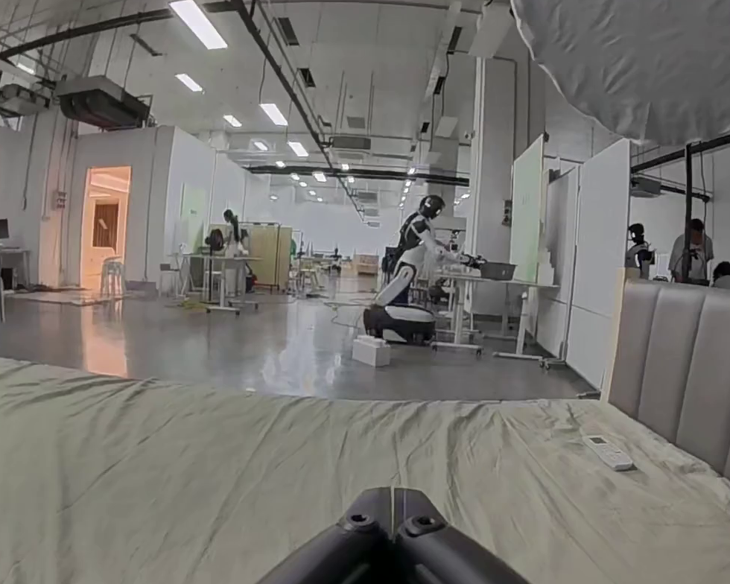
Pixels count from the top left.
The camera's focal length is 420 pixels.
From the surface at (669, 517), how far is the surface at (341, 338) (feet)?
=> About 13.0 feet.
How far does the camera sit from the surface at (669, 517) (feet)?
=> About 1.5 feet.
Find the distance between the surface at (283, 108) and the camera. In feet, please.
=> About 24.5 feet.
